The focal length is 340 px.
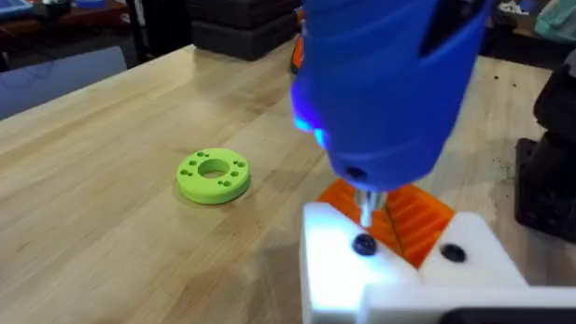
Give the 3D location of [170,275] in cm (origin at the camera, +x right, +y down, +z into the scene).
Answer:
(-11.1, 10.8, 32.0)

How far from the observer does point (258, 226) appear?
0.374m

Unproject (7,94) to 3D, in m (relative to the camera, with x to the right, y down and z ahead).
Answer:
(-1.034, -0.248, 1.258)

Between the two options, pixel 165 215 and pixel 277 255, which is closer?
pixel 277 255

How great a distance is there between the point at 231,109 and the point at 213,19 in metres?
0.278

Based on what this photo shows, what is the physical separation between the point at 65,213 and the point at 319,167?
30.6 centimetres

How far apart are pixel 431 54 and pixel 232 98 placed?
55.8 cm

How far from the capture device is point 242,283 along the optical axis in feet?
1.045

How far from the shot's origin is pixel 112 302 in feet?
0.976

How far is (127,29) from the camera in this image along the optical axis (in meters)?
1.593

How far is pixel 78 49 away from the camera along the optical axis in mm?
1424

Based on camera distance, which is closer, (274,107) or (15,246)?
(15,246)

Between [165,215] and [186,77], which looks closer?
[165,215]

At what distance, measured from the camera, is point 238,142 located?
50.1 cm

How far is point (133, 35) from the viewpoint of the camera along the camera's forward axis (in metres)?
1.636

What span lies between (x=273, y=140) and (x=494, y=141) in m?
0.346

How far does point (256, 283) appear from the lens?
31.9 centimetres

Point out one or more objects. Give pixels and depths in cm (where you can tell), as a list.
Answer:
- lime-green disc (214, 174): 43.5 cm
- dark screw (363, 245)
